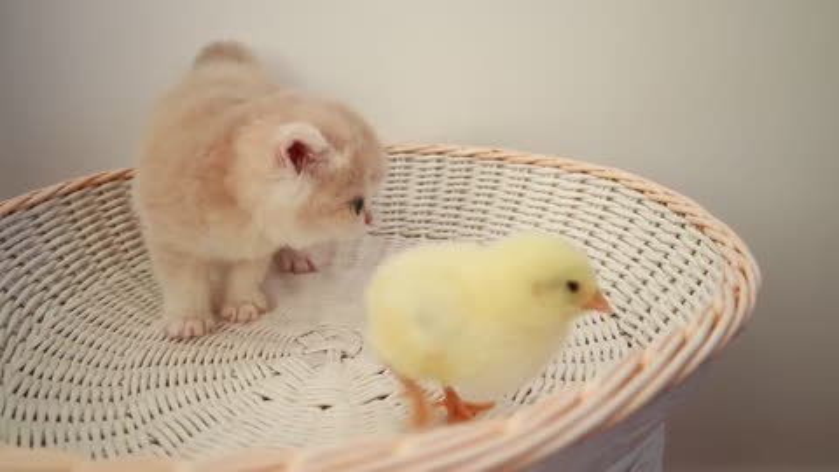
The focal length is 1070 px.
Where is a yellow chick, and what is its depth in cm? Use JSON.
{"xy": [476, 315], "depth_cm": 38.3}
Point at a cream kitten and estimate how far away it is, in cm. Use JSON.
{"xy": [245, 186], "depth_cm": 46.3}
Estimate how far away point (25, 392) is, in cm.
47.4
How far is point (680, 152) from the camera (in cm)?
57.7
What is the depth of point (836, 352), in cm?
59.1
